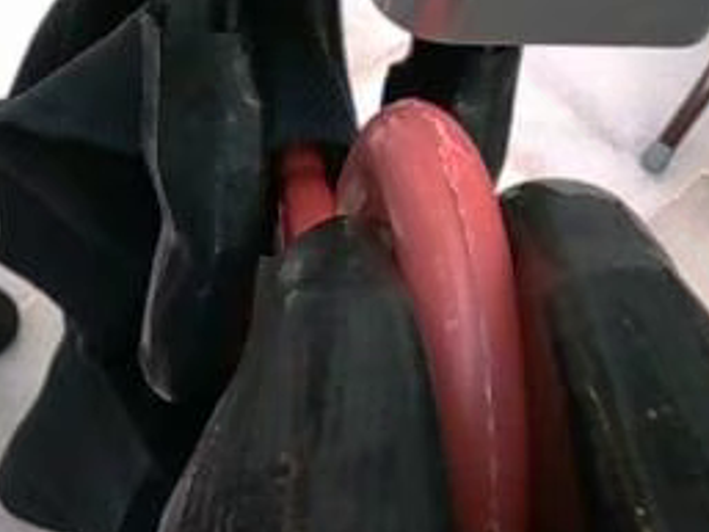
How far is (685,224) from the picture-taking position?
104.5cm

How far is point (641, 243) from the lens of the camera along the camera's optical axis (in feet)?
0.259

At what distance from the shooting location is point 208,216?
170 mm

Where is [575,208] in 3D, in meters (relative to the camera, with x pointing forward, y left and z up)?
(0.082, -0.016, 0.004)

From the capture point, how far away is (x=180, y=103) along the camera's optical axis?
168 millimetres

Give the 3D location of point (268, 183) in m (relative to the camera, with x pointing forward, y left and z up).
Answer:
(0.173, 0.014, 0.013)

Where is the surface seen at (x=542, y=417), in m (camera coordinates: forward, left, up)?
(0.071, -0.012, -0.010)

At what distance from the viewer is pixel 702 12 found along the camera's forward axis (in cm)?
12.0

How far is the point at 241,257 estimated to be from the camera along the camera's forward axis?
17.2 centimetres

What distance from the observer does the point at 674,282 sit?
75mm

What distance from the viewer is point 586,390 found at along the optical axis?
0.067 metres

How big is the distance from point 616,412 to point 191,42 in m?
0.118

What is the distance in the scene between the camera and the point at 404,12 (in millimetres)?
118
